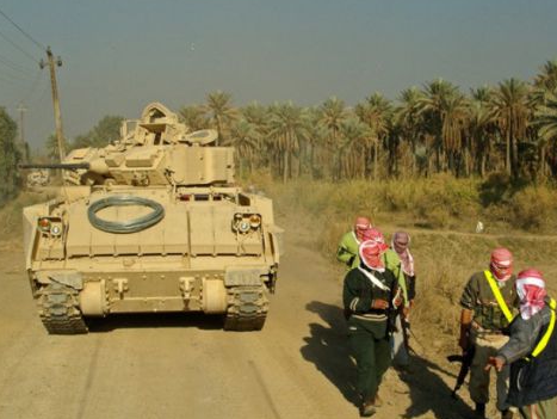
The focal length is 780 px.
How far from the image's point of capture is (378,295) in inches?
265

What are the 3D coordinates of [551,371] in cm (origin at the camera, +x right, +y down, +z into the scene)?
(183, 109, 526)

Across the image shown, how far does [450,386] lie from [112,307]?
4.11m

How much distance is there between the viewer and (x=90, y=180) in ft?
39.8

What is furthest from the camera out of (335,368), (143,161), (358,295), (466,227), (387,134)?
(387,134)

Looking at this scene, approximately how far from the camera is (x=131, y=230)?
9.60 meters

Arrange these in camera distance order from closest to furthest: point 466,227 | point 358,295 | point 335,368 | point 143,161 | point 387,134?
point 358,295
point 335,368
point 143,161
point 466,227
point 387,134

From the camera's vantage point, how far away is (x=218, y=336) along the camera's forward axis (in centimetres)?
1002

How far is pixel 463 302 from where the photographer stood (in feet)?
21.8

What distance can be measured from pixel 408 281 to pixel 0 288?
8527 millimetres

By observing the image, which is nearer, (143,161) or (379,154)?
(143,161)

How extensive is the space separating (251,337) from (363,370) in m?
3.39

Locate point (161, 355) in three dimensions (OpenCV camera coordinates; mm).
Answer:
(-1313, 1634, 8912)

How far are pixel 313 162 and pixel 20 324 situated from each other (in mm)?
52063

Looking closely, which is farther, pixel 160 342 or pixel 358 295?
pixel 160 342

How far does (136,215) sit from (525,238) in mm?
21733

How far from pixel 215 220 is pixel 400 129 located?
4802 cm

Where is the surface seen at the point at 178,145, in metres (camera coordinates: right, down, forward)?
(-1.56, -1.00, 12.22)

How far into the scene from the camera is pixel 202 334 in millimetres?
10076

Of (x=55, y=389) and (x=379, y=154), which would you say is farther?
(x=379, y=154)

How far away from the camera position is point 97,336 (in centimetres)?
1002

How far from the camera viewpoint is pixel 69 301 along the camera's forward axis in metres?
9.26

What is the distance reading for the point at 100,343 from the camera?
9.57 metres
